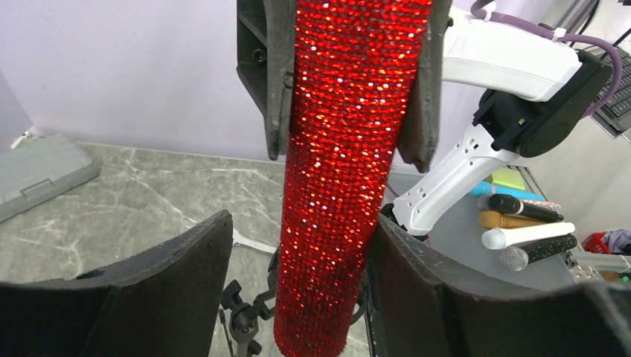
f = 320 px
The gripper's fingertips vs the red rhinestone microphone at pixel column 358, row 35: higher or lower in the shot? lower
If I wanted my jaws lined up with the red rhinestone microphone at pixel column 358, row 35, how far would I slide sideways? 17 mm to the right
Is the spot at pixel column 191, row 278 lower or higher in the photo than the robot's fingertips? lower
